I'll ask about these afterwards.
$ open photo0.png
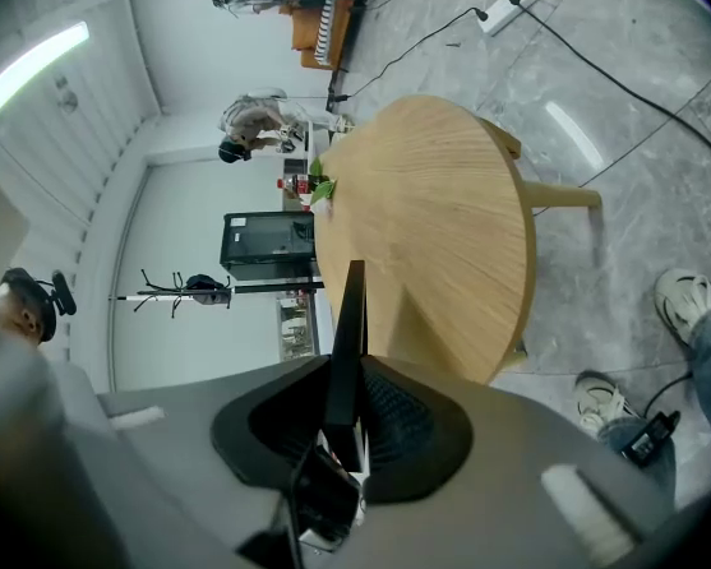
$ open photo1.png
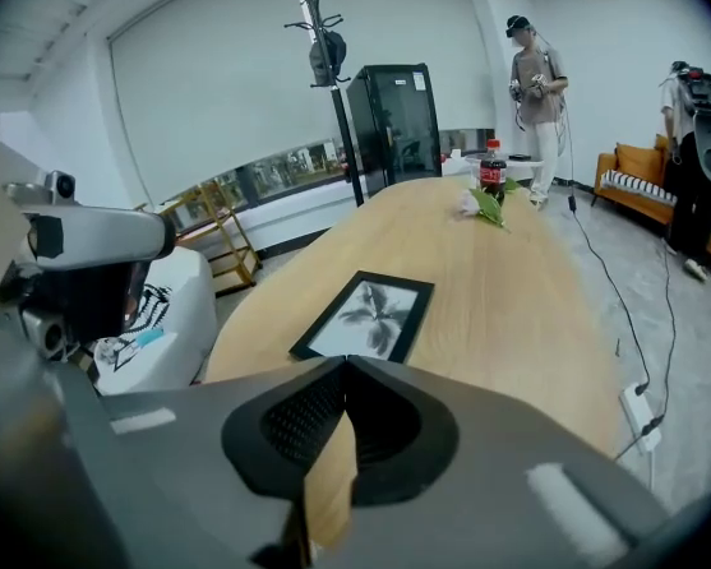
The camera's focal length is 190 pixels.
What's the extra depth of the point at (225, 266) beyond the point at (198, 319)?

57.6 cm.

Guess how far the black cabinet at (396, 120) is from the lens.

83.2 cm.

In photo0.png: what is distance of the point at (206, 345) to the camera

146.0 cm.

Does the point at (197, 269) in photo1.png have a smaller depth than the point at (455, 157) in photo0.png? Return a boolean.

False

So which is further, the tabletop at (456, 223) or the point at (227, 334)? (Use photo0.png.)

The point at (227, 334).

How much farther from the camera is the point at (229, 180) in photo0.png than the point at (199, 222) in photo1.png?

34.8 cm.

